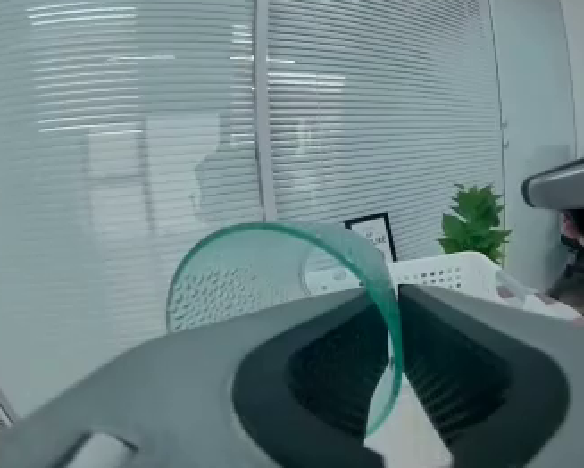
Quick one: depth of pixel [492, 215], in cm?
around 58.6 centimeters
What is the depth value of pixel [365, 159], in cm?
around 83.0 centimeters
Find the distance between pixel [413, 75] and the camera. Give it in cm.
around 78.4 centimeters
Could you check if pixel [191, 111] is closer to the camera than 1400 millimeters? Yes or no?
yes
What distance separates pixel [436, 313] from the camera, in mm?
around 81 millimeters
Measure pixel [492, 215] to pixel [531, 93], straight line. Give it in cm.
around 111.2 centimeters
